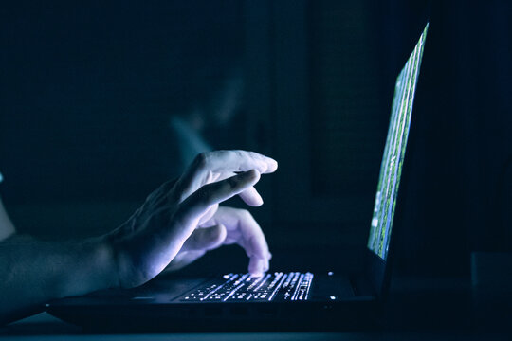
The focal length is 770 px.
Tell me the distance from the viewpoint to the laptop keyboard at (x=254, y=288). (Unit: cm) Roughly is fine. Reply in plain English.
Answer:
From the lens, the laptop keyboard at (x=254, y=288) is about 62 centimetres away.
